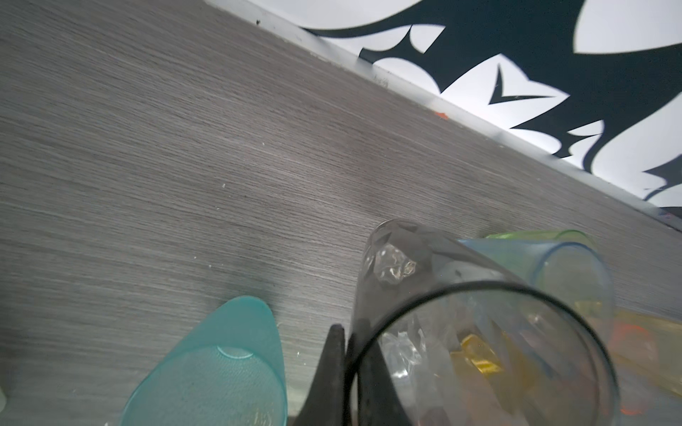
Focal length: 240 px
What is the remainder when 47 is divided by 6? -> The remainder is 5.
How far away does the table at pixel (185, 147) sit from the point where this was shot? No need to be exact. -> about 23 cm
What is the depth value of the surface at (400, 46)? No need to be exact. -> about 27 cm
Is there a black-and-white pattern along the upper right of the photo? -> Yes, a black-and-white pattern runs along the upper right.
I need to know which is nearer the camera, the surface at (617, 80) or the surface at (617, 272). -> the surface at (617, 80)
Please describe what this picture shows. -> The picture shows several translucent coloured cups on a grey wood-grain surface, with dark gripper fingers at a large clear greyish cup in the foreground and a black-and-white leaf-like pattern at the upper right.
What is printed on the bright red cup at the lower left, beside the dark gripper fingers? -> That cup is teal, with no visible print.
